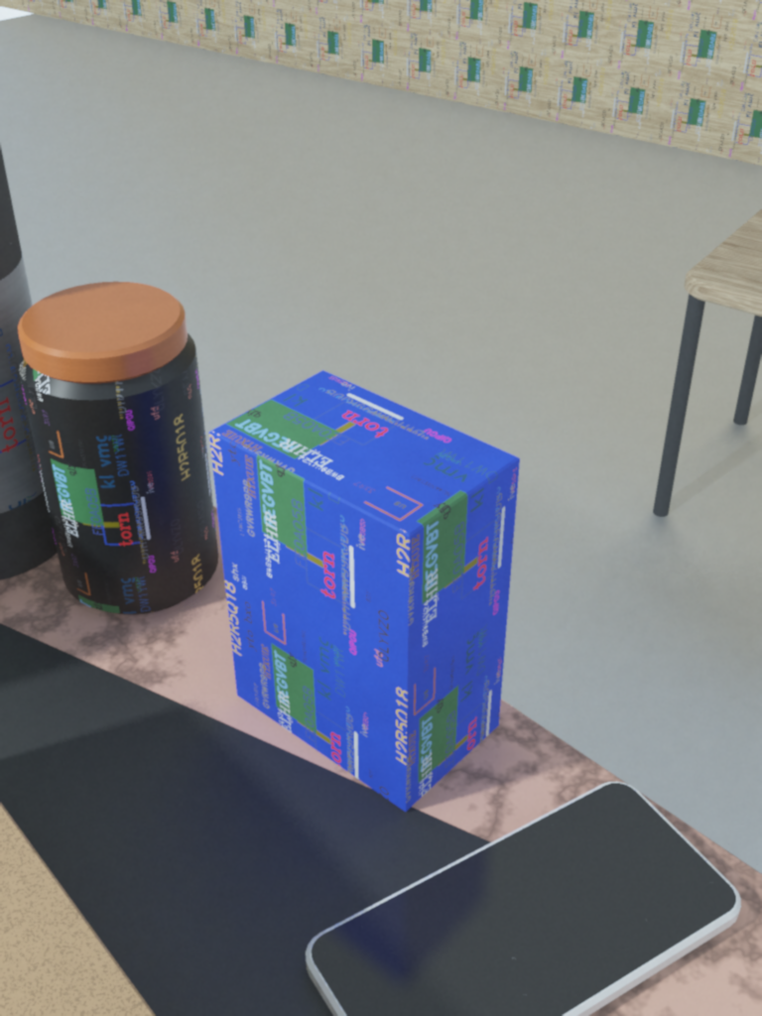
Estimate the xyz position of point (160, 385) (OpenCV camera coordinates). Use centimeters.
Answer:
(-9.5, -5.3, 50.5)

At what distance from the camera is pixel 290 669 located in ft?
1.592

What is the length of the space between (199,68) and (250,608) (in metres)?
4.316

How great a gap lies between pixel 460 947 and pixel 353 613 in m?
0.125

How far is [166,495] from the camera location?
0.535m

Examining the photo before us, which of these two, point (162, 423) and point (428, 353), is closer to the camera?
point (162, 423)

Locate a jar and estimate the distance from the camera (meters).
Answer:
(120,444), 0.510 meters

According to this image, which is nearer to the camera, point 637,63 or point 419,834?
point 419,834

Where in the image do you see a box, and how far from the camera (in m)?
(366, 578), 0.419 m

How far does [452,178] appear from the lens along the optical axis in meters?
3.474

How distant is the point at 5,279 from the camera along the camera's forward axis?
20.73 inches

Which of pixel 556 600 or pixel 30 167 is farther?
pixel 30 167

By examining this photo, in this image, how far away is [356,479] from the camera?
0.418 metres

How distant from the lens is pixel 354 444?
437 millimetres

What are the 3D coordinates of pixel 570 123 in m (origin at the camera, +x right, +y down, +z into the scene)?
(0.623, -1.268, 3.854)

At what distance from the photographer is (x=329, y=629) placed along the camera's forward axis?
0.451 meters

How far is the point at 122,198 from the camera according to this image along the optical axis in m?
3.351

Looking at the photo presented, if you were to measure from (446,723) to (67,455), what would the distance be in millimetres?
203

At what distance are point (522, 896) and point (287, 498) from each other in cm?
17.1
